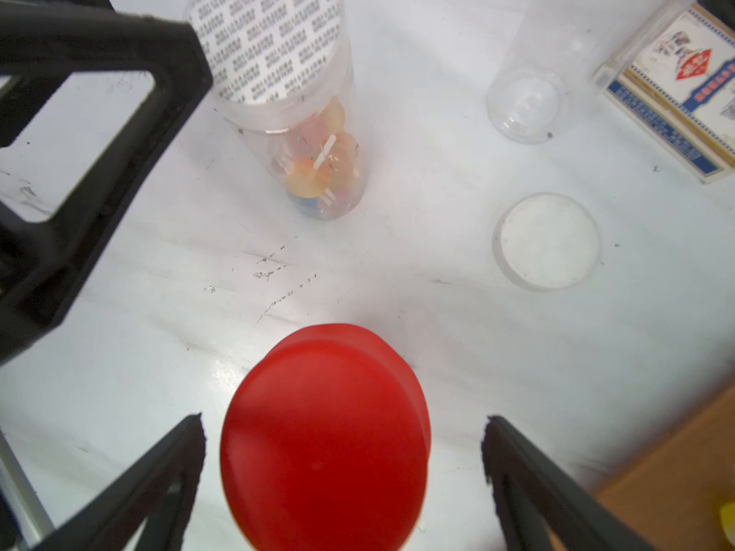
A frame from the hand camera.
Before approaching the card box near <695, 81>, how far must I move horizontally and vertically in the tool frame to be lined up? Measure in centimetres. Shift 20.4 cm to the right and 9.6 cm up.
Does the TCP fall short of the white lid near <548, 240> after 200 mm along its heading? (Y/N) N
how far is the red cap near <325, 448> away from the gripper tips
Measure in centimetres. roughly 0.8 cm
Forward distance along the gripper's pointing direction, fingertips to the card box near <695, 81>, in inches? 5.7 in along the approach axis.
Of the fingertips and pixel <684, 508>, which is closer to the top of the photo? The fingertips are closer to the top edge than pixel <684, 508>.
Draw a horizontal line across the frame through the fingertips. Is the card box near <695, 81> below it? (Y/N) N.
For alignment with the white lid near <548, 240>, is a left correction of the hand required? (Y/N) N
